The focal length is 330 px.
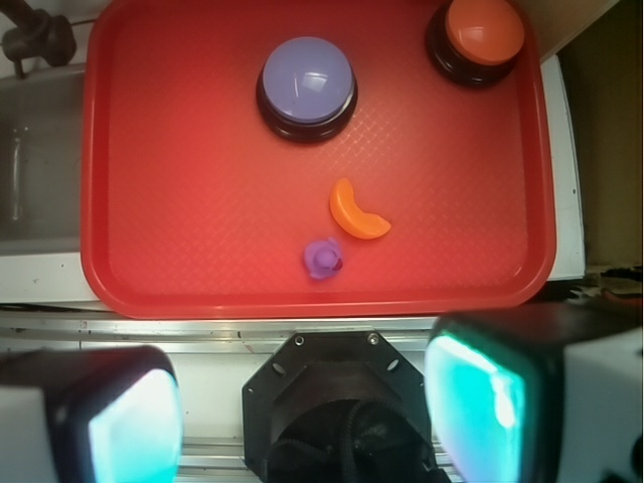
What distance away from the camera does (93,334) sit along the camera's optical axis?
30.1 cm

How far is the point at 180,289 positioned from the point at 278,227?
0.343ft

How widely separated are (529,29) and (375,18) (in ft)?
0.459

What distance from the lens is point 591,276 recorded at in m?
0.294

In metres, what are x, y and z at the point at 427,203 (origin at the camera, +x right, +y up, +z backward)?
(0.108, 0.038, -0.294)

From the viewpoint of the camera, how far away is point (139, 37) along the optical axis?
300mm

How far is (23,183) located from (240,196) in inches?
8.98

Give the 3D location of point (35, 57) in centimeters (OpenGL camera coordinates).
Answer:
(-27.9, 19.4, -30.7)

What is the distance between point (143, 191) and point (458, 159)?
11.32 inches

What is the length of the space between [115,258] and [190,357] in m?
0.114

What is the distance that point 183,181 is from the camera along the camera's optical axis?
0.297m

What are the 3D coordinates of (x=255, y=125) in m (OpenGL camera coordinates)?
(-0.046, 0.110, -0.299)

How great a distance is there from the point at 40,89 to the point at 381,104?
1.128 ft

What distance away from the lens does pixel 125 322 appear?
29.9cm

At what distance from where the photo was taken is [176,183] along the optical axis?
0.297m

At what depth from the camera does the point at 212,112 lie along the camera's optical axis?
29.9cm

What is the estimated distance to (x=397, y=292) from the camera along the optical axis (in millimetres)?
291

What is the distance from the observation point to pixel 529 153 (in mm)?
290
